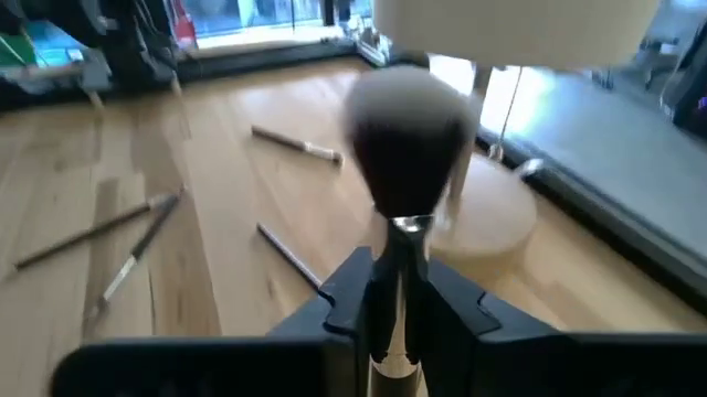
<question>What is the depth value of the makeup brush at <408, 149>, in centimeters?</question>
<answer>7.4 centimeters.</answer>
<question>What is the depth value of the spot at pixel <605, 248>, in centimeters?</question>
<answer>30.6 centimeters.</answer>
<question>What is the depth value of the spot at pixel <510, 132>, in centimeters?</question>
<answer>43.2 centimeters.</answer>
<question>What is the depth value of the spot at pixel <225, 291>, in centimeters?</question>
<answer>27.1 centimeters.</answer>
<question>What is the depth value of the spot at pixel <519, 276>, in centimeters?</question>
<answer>28.3 centimeters.</answer>
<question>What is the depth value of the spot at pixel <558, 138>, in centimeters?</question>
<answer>222.2 centimeters.</answer>
